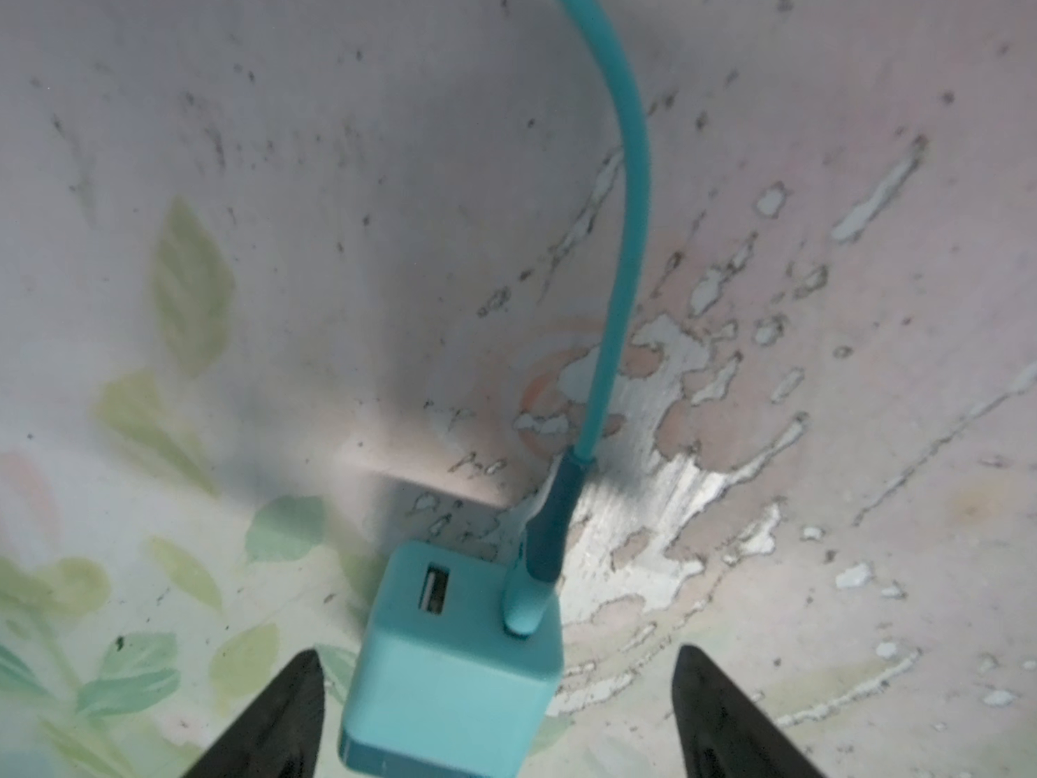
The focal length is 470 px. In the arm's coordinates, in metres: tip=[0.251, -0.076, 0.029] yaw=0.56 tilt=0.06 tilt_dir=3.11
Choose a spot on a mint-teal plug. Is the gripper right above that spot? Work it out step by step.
Mint-teal plug: pixel (451, 665)
Where the gripper would land: (497, 655)
Gap right in the picture ~ -0.008 m
Gap up in the picture ~ 0.006 m, ignoring height (the point only appears below the landing spot because of the viewpoint)
Picture right, in the arm's axes = (cos(yaw), sin(yaw)) = (cos(0.56), sin(0.56)) = (0.847, 0.531)
Picture up, in the arm's axes = (-sin(yaw), cos(yaw)) = (-0.531, 0.847)
Move = gap right * picture right + gap up * picture up = -0.008 * (0.847, 0.531) + 0.006 * (-0.531, 0.847) = (-0.010, 0.001) m
Goal = tip + move = (0.251, -0.076) + (-0.010, 0.001) = (0.241, -0.075) m
Length of the move = sqrt((-0.010)**2 + 0.001**2) = 0.010 m
Lined up (within 0.02 m)? 0.010 < 0.02, so yes
